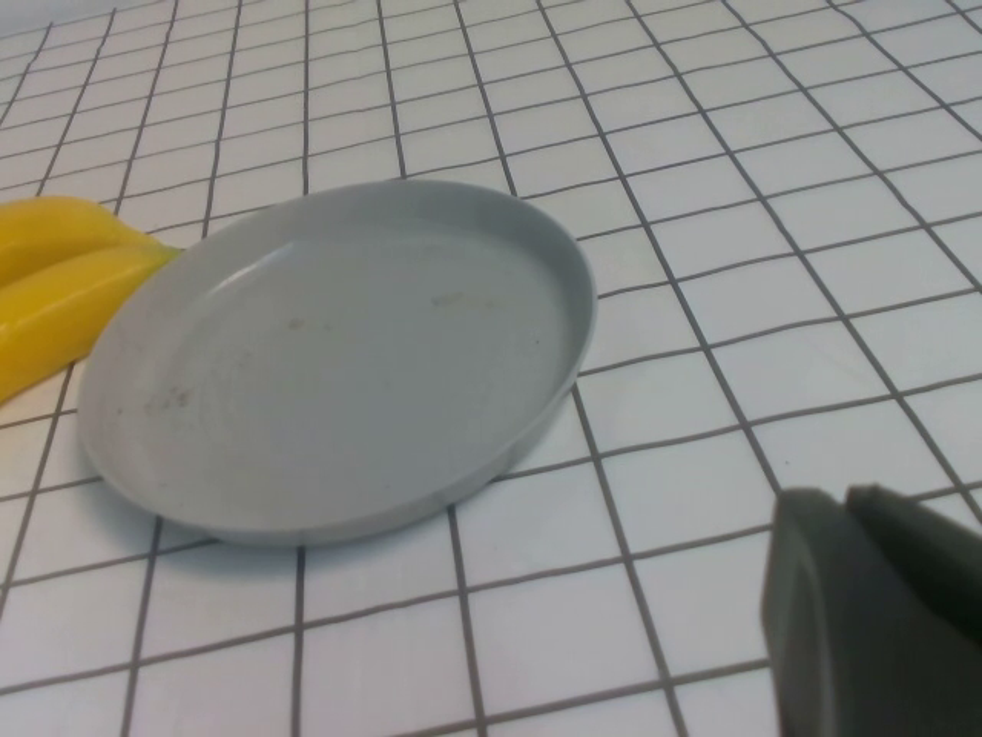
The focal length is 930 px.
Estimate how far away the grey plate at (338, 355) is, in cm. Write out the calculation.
Physical size ≈ 18.8 cm
Edge pixels: (83, 446), (592, 286)
Size in pixels = √((592 − 83)² + (446 − 286)²) = 534 px
Depth = focal length × physical size ÷ size in pixels = 930 × 18.8 ÷ 534 = 32.7 cm
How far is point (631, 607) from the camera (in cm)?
26.0
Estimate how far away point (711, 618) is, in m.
0.254
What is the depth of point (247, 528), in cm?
28.2
